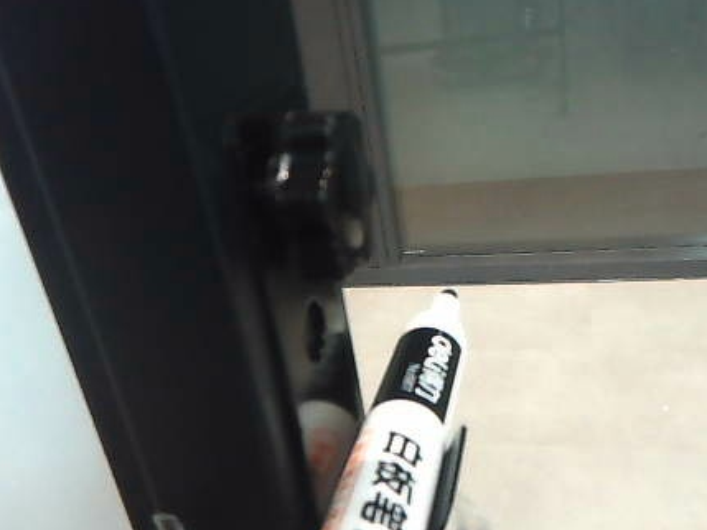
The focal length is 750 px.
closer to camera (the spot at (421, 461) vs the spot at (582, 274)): the spot at (421, 461)
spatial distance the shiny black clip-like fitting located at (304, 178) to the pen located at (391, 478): 0.05m
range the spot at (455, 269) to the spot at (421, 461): 1.73m
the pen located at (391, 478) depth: 0.11m
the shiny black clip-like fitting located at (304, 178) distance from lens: 0.09m
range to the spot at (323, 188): 0.09m
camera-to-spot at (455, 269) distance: 1.83m
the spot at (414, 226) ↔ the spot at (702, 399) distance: 0.80m
